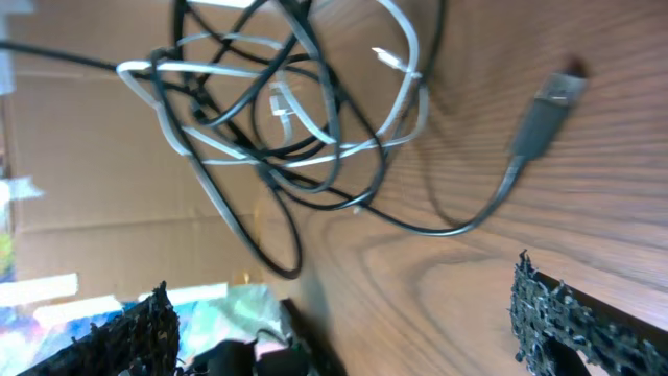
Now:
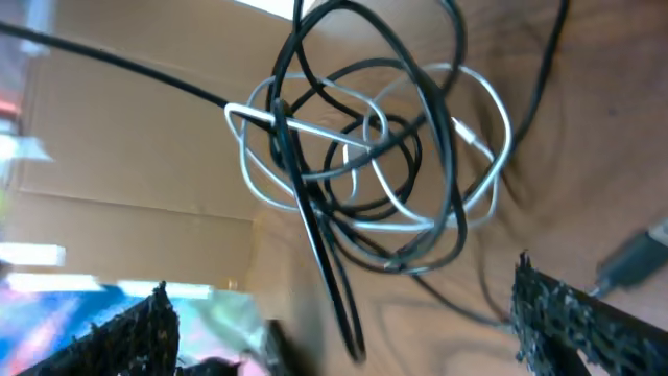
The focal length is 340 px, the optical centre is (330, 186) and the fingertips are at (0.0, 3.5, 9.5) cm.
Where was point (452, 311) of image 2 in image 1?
[414, 235]
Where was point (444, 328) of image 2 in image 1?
[410, 254]
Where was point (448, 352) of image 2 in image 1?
[418, 274]
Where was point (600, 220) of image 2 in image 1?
[508, 102]
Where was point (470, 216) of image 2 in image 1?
[398, 133]
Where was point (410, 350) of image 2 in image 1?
[391, 284]
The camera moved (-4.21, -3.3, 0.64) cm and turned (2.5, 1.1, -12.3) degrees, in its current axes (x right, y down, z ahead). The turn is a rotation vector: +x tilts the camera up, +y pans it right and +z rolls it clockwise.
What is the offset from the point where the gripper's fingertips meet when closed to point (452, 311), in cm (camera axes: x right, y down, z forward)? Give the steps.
Match in image 1: (414, 235)
Lens distortion: small
With the camera's turn undone = (414, 235) rotated by (-2.5, -1.1, 12.3) degrees = (394, 266)
Shift in x = 394 - 452 = -58 px
Pixels from centre = 394 - 330 = 64 px
Depth = (focal length × move right - pixels from centre × move ahead) / shift = (340 × (-4.21) - 64 × 0.64) / (-58) = (-1431.4 - 40.96) / (-58) = -1472.36 / (-58) = 25.4 cm
Right of the camera = (x - centre x) × depth / focal length = (452 - 330) × 25.4 / 340 = 9.1 cm
Down from the camera = (y - centre y) × depth / focal length = (311 - 186) × 25.4 / 340 = 9.3 cm
Offset = (right, down, depth) - fingertips = (9.1, 9.3, 25.4) - (0.0, 3.5, 9.5) = (9.1, 5.8, 15.9) cm
Between the fingers? no
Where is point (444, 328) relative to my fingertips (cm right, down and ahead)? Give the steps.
Match in image 1: (410, 254)
Lens distortion: small
With the camera's turn undone = (410, 254) rotated by (-2.5, -1.1, 12.3) degrees = (386, 284)
Shift in x = 386 - 444 = -58 px
Pixels from centre = 386 - 330 = 56 px
Depth = (focal length × move right - pixels from centre × move ahead) / shift = (340 × (-4.21) - 56 × 0.64) / (-58) = (-1431.4 - 35.84) / (-58) = -1467.24 / (-58) = 25.3 cm
Right of the camera = (x - centre x) × depth / focal length = (444 - 330) × 25.3 / 340 = 8.5 cm
Down from the camera = (y - centre y) × depth / focal length = (328 - 186) × 25.3 / 340 = 10.6 cm
Offset = (right, down, depth) - fingertips = (8.5, 10.6, 25.3) - (0.0, 3.5, 9.5) = (8.5, 7.1, 15.8) cm
Between the fingers? no
